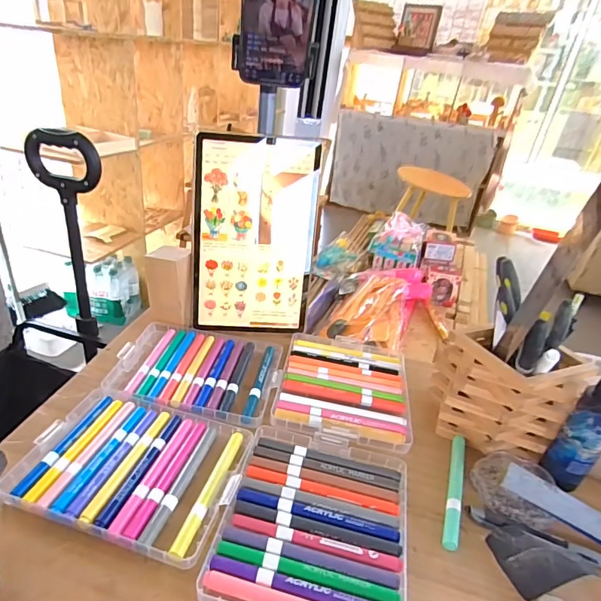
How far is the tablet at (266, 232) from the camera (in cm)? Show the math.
Edges: (259, 135), (246, 331)
Real size across the line of sight ≈ 25.4 cm
Size in the image = √((259 - 246)² + (331 - 135)²) = 196 px
Focal length ≈ 450 px
Depth = focal length · real size / size in the image = 450 · 25.4 / 196 = 58.3 cm
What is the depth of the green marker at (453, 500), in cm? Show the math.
Edges: (459, 436), (449, 551)
Real size across the line of sight ≈ 11.0 cm
Size in the image = √((459 - 449)² + (551 - 436)²) = 115 px
Depth = focal length · real size / size in the image = 450 · 11.0 / 115 = 43.0 cm
